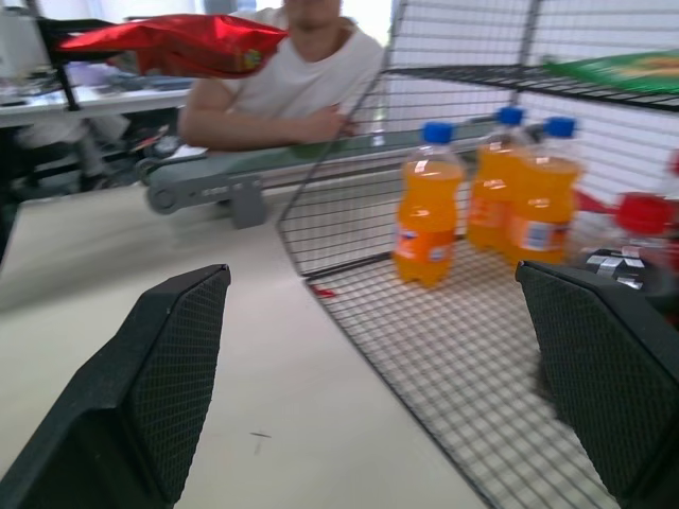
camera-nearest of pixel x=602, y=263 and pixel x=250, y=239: pixel x=602, y=263
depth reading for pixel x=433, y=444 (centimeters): 27.2
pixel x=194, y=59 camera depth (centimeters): 37.0
